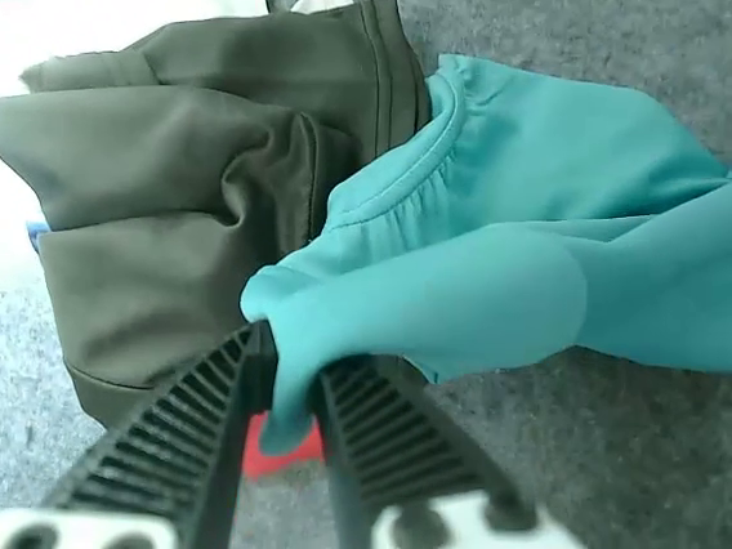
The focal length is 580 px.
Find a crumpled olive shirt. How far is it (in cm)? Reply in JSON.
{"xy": [179, 188], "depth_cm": 24.4}
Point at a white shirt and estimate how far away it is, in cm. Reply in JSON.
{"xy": [166, 1], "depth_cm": 33.6}
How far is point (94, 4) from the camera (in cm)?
37.3
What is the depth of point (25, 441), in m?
0.316
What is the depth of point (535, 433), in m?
0.279
